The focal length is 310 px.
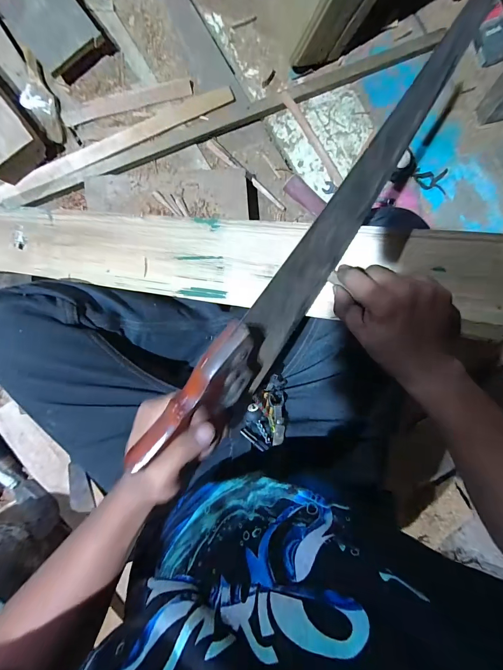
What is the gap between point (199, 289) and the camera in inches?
15.85

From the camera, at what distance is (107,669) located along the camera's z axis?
198mm

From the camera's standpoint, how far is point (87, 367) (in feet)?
1.38

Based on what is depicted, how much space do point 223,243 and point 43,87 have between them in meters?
0.51

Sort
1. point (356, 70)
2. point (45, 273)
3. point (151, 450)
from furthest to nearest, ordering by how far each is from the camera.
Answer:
point (356, 70)
point (45, 273)
point (151, 450)

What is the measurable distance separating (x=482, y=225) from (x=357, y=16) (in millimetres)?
430

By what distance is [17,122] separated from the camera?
0.53 meters

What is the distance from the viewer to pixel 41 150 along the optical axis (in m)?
0.56

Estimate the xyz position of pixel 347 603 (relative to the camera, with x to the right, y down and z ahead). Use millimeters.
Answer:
(59, 164, 192)

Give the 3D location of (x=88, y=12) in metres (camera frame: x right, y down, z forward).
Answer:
(-0.286, -0.572, 0.548)

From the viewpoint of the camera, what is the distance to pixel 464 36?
26.2cm

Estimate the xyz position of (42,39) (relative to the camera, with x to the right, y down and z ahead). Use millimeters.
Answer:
(-353, -505, 534)

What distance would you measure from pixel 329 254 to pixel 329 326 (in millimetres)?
123

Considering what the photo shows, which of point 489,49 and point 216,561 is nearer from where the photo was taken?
point 216,561

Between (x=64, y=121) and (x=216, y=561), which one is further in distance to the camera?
(x=64, y=121)

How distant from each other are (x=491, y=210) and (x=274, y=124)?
0.46 meters

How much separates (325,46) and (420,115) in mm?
362

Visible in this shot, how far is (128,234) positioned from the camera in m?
0.43

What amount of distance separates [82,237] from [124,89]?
12.86 inches

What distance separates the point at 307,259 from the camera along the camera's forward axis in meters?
0.27

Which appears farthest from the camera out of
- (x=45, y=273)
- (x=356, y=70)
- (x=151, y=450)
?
(x=356, y=70)

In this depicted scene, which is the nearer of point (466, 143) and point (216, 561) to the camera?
point (216, 561)

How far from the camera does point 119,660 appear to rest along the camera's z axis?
203 millimetres
